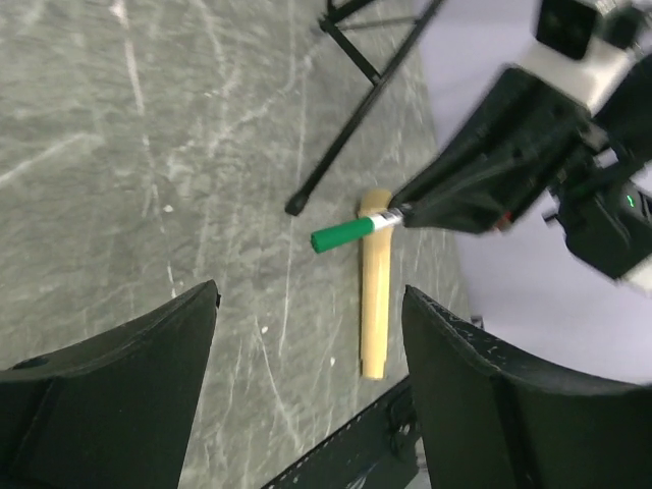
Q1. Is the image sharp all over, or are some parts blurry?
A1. Somewhat soft and blurry in places

Q2. how far between the wooden stick seen at [375, 295] and the marker seen at [344, 233]
Measure in m. Round it.
A2. approx 0.28 m

Q3. what is distance of the surface at [240, 339] to the camera
Measure in m. Round it.
A3. Its depth is about 0.36 m.

Q4. Which of the wooden stick seen at [375, 295] and the marker seen at [344, 233] is the camera farther from?
A4. The wooden stick is the more distant one.

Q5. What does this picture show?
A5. A black robot arm holds a green-tipped object above a scuffed grey surface, with a tan stick-like object lying nearby and two dark gripper fingers in the foreground.

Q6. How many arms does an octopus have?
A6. Eight

Q7. how far away is the surface at [227, 357] from the camera in this shot
Measure in m. Round it.
A7. Depth: 0.35 m.

